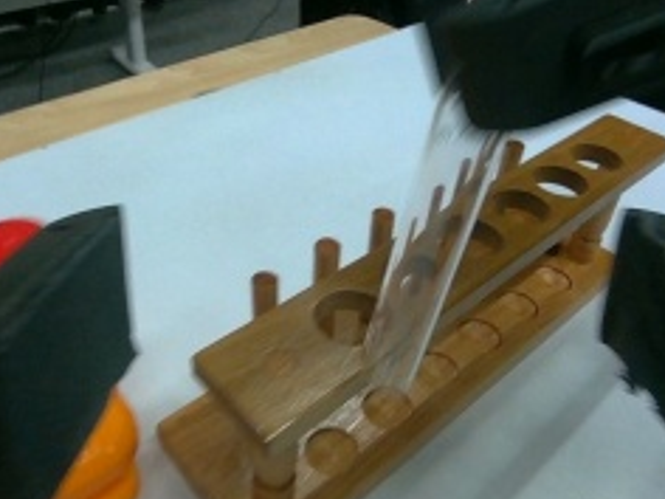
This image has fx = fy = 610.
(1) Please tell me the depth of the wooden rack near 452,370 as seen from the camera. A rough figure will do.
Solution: 264 mm
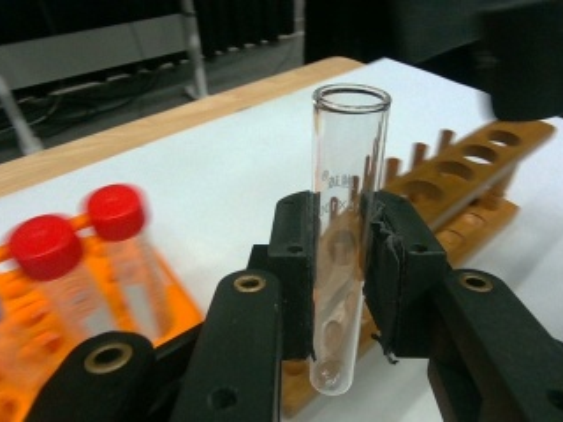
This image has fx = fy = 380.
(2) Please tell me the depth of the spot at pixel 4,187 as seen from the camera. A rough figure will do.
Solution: 380 mm
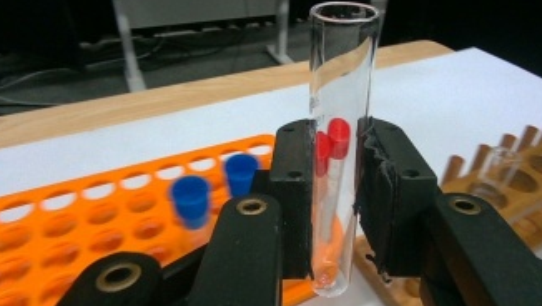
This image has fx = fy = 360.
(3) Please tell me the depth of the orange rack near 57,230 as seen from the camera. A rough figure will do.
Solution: 222 mm
